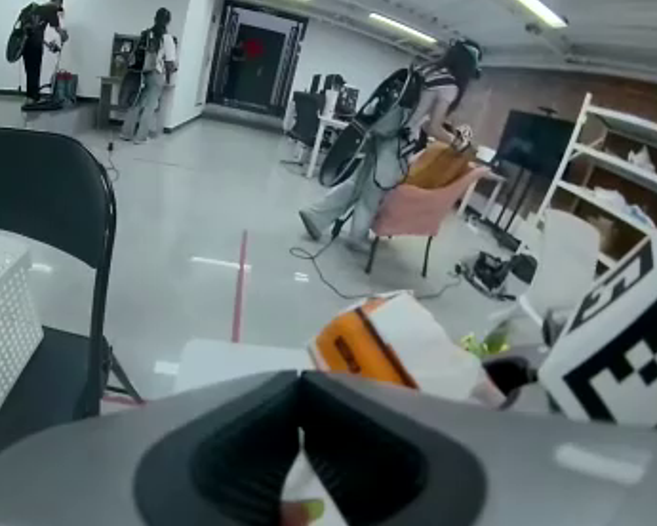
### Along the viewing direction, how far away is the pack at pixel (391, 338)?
Depth: 0.172 m.

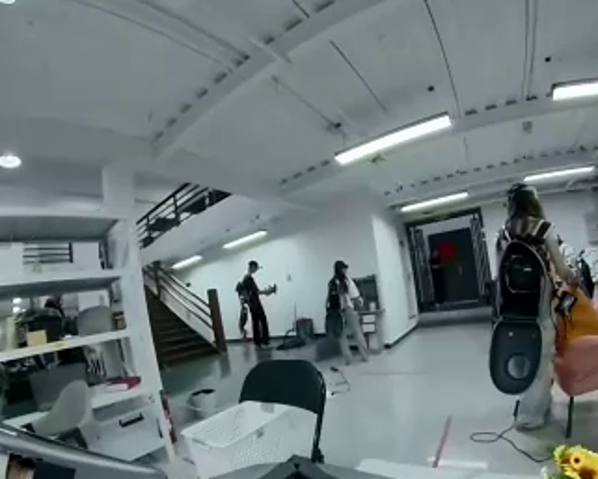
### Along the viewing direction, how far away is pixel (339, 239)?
Depth: 5.025 m.

